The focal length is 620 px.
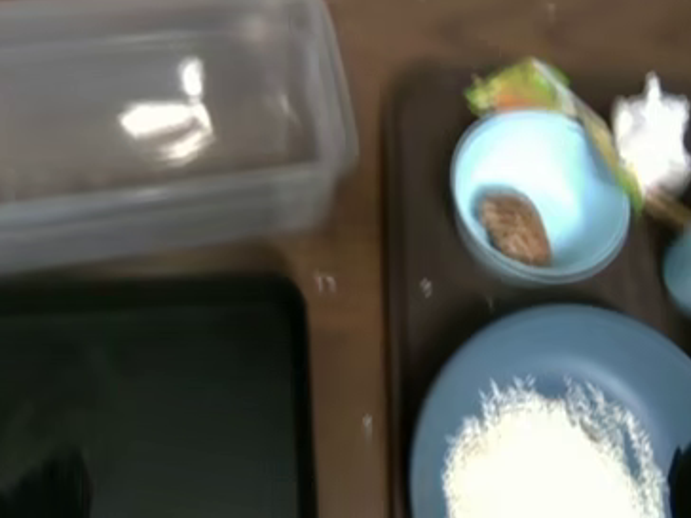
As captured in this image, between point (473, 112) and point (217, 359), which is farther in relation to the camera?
point (473, 112)

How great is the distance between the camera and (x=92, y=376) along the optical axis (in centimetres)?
38.5

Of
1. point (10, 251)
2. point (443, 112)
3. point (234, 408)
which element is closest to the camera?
point (10, 251)

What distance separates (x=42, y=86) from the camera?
0.426m

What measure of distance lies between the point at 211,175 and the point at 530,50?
0.281 metres

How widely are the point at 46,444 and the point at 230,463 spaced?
0.352 feet

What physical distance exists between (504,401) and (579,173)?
172 mm

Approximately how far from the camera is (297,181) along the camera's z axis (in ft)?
1.122

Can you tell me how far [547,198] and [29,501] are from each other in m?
0.416

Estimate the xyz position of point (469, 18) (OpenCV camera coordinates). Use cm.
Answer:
(10.5, -20.3, 51.1)

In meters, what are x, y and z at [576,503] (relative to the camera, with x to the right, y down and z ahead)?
(0.142, 0.151, 0.371)

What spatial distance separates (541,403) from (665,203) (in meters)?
0.188

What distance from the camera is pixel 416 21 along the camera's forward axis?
0.505m

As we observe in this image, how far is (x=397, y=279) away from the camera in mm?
419

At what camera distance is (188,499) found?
364 mm

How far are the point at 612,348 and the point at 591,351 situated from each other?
13 mm

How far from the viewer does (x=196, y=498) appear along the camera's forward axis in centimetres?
36.4

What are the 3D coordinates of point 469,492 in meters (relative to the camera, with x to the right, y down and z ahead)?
(0.076, 0.142, 0.371)

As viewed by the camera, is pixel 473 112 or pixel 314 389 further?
pixel 473 112

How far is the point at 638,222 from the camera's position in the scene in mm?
448

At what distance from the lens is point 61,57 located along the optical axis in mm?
404

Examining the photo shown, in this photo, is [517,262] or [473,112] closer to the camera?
[517,262]

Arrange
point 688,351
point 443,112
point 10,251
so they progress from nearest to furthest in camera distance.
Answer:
point 10,251
point 688,351
point 443,112
